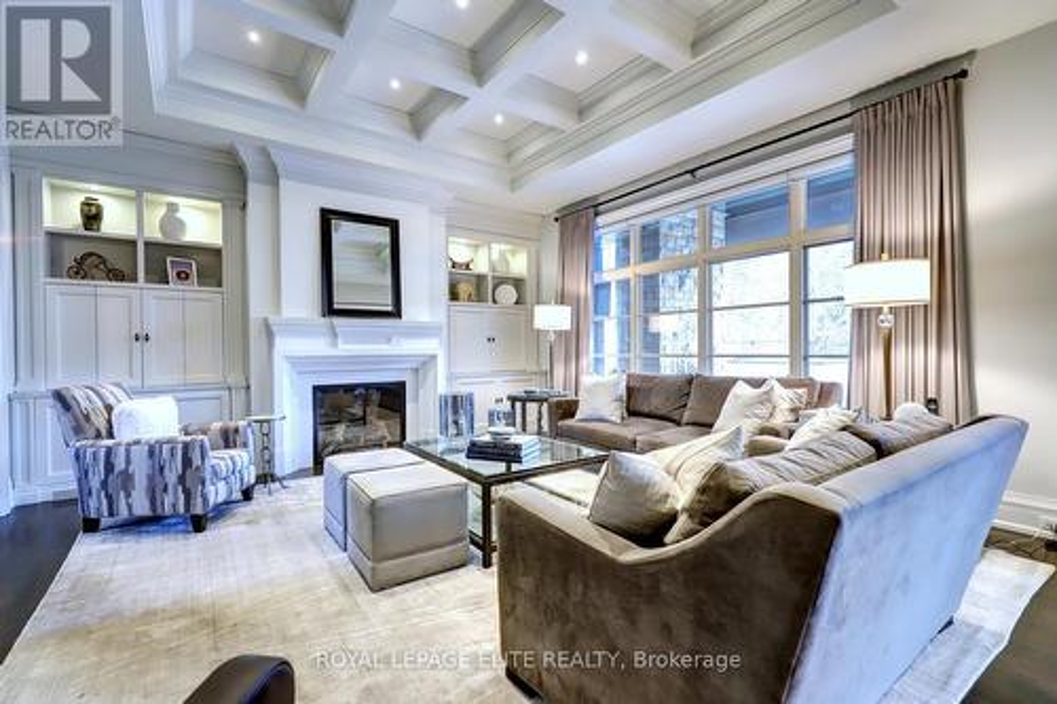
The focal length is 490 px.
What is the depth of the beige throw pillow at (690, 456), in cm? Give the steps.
Edge pixels: (668, 476), (742, 425)
Real size: about 26.9 cm
Apparent size = sqrt((742 - 668)^2 + (476 - 425)^2) = 90 px
Depth = focal length * real size / apparent size = 490 * 26.9 / 90 = 146.5 cm
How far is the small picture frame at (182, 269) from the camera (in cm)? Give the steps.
Edge pixels: (166, 271), (197, 271)
Real size: about 26.4 cm
Apparent size = 197 - 166 = 31 px
Depth = focal length * real size / apparent size = 490 * 26.4 / 31 = 417.3 cm
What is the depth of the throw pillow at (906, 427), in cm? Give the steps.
Edge pixels: (846, 430), (952, 425)
Real size: about 32.9 cm
Apparent size = sqrt((952 - 846)^2 + (430 - 425)^2) = 106 px
Depth = focal length * real size / apparent size = 490 * 32.9 / 106 = 152.1 cm
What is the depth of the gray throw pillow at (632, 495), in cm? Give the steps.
Edge pixels: (595, 483), (677, 510)
Real size: about 23.3 cm
Apparent size = sqrt((677 - 595)^2 + (510 - 483)^2) = 86 px
Depth = focal length * real size / apparent size = 490 * 23.3 / 86 = 132.8 cm
